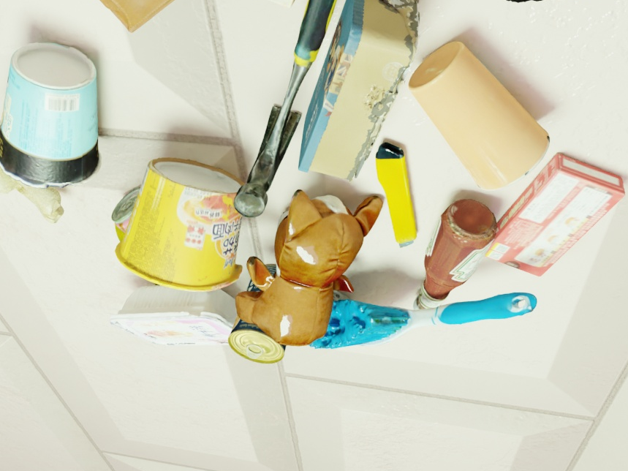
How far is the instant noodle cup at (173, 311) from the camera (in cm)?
95.6
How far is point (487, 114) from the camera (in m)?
0.56
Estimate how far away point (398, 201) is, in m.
0.74
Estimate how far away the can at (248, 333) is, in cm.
88.7
